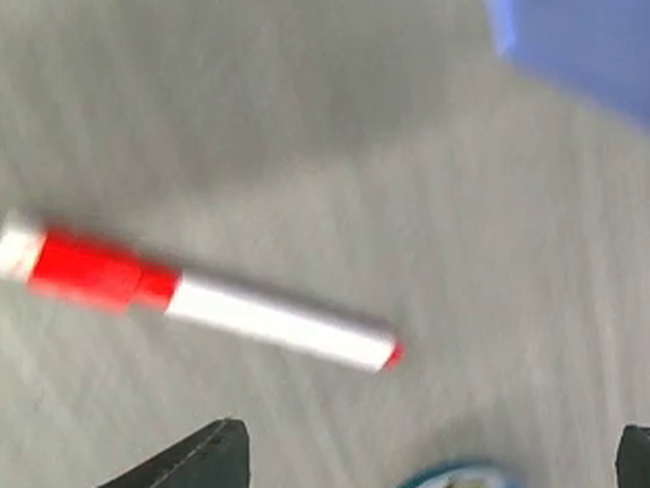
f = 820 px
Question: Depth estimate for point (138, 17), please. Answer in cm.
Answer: The depth is 19.8 cm.

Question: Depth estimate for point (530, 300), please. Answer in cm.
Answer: The depth is 26.1 cm.

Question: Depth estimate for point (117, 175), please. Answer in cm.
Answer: The depth is 21.0 cm.

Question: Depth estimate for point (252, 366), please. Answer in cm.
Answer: The depth is 24.0 cm.

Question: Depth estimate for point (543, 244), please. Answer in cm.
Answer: The depth is 25.4 cm.

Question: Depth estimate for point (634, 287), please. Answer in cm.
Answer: The depth is 27.2 cm.

